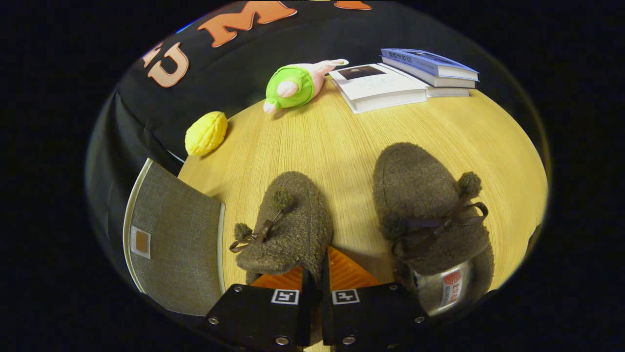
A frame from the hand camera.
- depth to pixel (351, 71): 325 millimeters
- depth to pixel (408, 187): 109 millimeters
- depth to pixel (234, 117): 535 millimeters
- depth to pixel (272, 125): 356 millimeters
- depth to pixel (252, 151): 330 millimeters
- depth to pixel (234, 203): 263 millimeters
